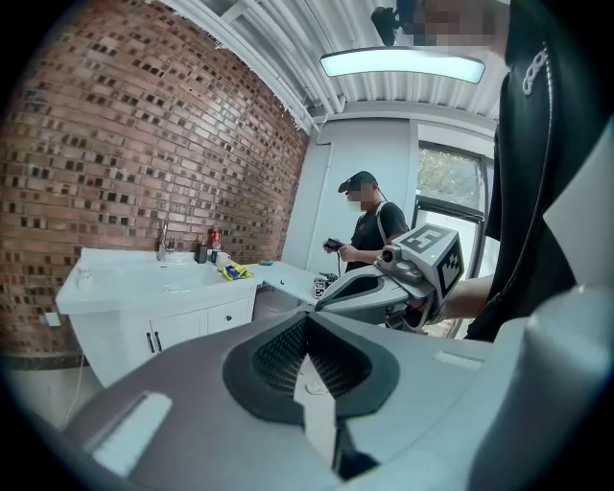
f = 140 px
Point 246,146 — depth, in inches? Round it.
42 in.
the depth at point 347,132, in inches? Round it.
62 in.
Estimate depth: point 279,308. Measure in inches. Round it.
48 in.
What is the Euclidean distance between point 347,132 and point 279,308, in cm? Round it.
218 cm.
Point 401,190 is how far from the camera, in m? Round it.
1.31 m.
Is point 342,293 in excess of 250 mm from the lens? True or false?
False.
